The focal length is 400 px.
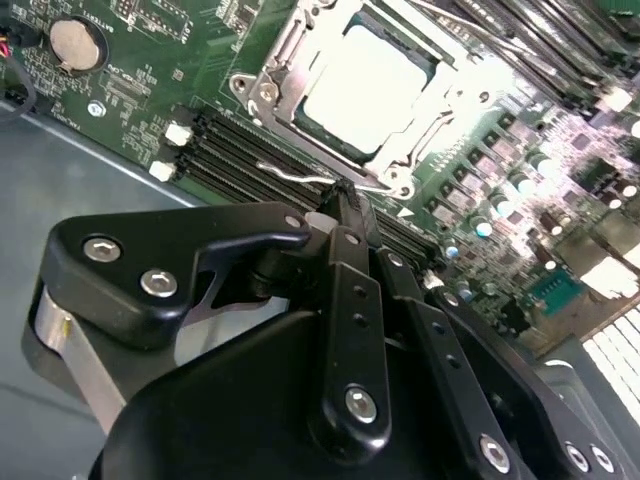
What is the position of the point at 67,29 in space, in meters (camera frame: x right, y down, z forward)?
(-0.105, -0.087, 0.163)

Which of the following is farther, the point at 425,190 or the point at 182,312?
the point at 425,190

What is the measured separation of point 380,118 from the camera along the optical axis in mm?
177

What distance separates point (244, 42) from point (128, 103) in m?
0.063

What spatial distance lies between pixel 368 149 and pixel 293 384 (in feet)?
0.441

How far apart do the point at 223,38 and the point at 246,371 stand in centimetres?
15.0

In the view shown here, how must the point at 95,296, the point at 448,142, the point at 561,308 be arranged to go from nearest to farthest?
1. the point at 95,296
2. the point at 448,142
3. the point at 561,308

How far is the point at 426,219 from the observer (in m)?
0.212

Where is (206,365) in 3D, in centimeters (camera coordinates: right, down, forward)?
(-1.9, 2.2, 6.8)

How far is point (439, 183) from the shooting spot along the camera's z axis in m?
0.201

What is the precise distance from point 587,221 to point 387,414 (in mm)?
199

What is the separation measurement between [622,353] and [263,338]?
0.631ft

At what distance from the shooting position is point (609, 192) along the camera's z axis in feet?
0.636

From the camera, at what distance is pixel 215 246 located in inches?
3.60

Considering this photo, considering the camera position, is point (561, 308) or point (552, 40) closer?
point (552, 40)

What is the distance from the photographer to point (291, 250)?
0.112m

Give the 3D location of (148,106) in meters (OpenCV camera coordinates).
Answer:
(-0.080, -0.061, 0.185)

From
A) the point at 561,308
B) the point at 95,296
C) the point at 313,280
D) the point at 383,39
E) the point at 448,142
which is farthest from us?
the point at 561,308

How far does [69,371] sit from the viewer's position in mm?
79

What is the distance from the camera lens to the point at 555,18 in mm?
159

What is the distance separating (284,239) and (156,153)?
4.81 inches

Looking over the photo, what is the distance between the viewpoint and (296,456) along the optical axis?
0.196 ft

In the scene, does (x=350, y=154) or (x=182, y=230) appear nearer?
(x=182, y=230)
